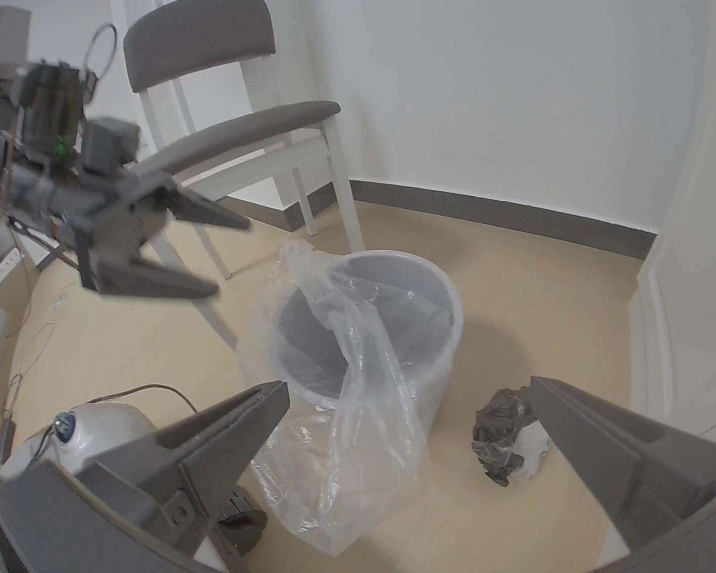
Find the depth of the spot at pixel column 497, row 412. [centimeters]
about 25.9 cm
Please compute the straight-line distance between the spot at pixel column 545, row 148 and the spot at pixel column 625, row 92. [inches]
about 9.7 in
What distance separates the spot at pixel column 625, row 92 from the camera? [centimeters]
about 27.6 cm
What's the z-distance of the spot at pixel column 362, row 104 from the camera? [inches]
about 29.4 in
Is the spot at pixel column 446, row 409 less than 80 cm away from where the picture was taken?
yes
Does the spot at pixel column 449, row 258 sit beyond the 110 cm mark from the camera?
no
